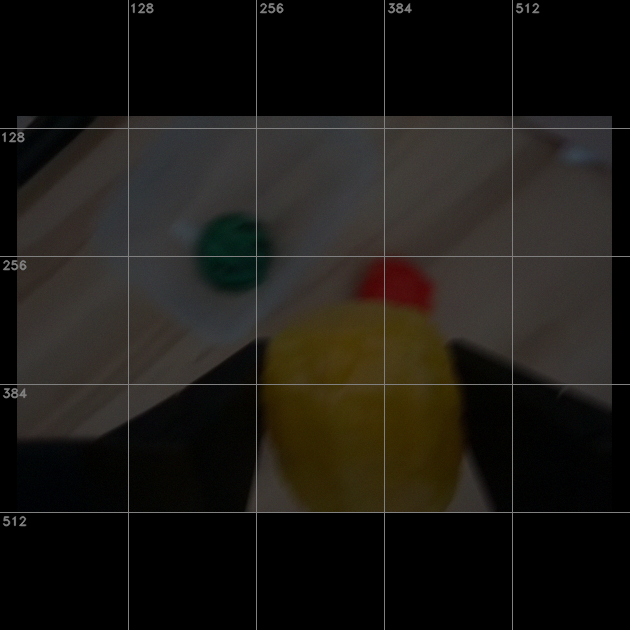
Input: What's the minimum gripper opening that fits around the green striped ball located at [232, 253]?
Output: 52 mm
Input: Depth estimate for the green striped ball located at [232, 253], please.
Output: 287 mm
